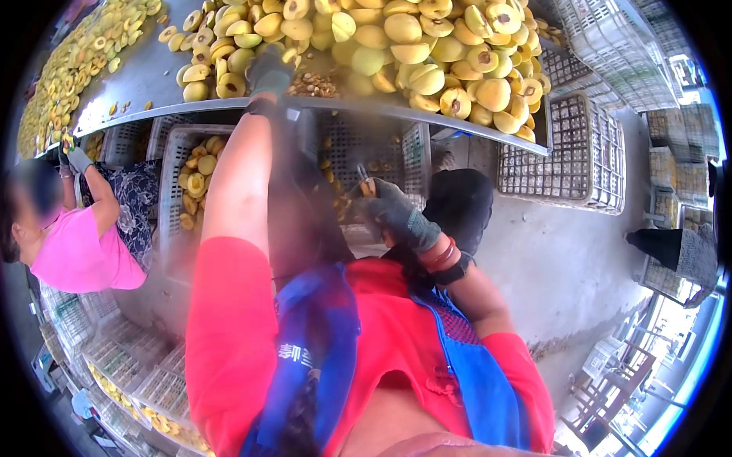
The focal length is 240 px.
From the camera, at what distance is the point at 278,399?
0.14m

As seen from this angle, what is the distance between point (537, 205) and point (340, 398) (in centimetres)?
119.4

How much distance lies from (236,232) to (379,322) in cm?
20.1

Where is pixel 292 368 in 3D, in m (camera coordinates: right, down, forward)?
(-0.063, 0.121, 0.175)

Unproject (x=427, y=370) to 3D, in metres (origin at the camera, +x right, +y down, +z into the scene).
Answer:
(0.064, 0.151, 0.216)

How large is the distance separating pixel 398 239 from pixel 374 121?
2.080 feet

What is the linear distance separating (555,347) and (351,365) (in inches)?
70.87

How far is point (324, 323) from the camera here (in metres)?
0.23

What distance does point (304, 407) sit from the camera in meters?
0.15

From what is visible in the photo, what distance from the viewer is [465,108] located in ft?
1.44

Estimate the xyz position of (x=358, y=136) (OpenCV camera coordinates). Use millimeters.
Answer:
(-30, -347, 861)

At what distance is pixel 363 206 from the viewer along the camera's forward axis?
0.36m

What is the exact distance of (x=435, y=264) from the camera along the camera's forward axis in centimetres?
37.7

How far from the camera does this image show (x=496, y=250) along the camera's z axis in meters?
1.04

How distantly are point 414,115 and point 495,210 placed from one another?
2.515ft

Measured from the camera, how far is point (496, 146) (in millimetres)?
907

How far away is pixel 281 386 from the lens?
0.15 meters
